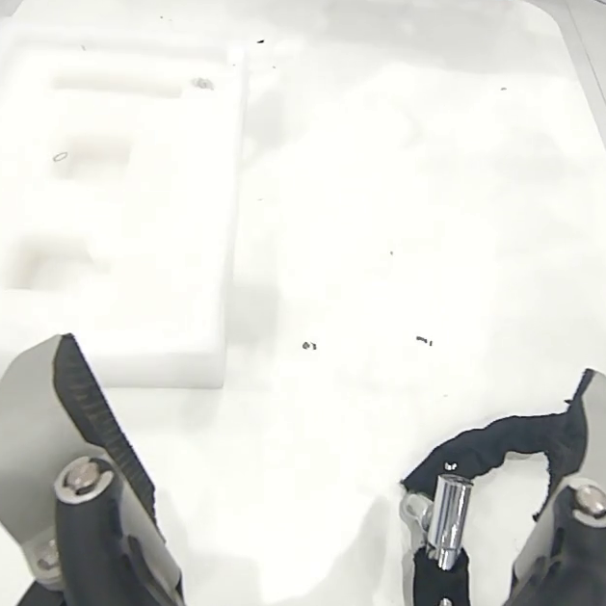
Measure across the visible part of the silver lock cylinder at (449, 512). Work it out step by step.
True size: about 4.8 cm
Edges: (438, 566), (457, 475)
Apparent size = sqrt((457 - 438)^2 + (566 - 475)^2) = 93 px
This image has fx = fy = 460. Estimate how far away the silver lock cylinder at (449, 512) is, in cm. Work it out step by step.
Depth = focal length * true size / apparent size = 460 * 4.8 / 93 = 23.7 cm
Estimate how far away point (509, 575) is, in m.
0.26
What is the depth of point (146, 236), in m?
0.29
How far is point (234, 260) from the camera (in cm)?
33.0
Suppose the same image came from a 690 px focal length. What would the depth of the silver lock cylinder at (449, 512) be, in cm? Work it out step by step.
Depth = focal length * true size / apparent size = 690 * 4.8 / 93 = 35.6 cm
